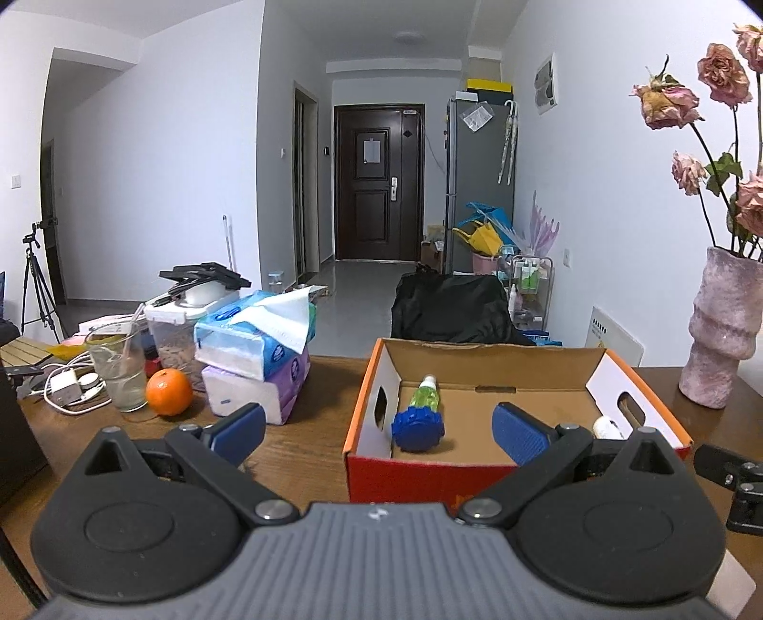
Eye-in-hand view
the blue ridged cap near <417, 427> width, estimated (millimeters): 53
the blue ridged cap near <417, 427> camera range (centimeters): 34
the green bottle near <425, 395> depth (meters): 0.42
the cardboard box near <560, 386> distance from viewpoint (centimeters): 46
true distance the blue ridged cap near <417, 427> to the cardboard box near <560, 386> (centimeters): 25
